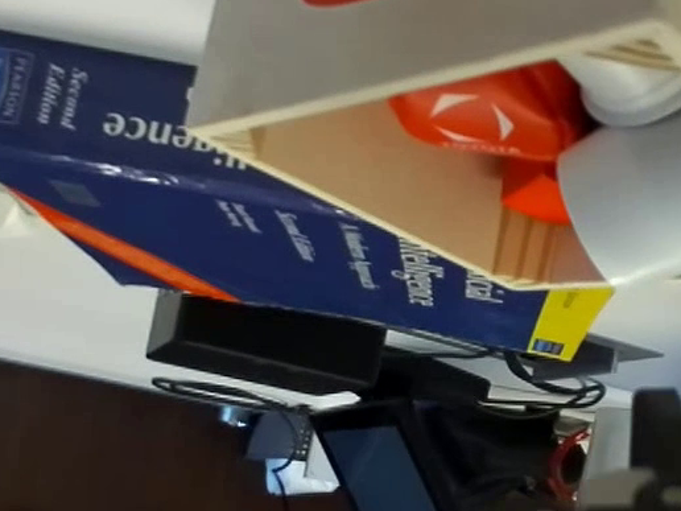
Camera distance of point (566, 126) (mm)? Digits only.
234

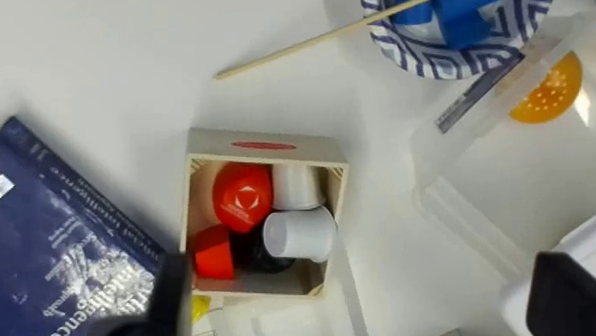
Camera distance of the thin pale stick seen at (307, 44) (mm)? Digits only.
534

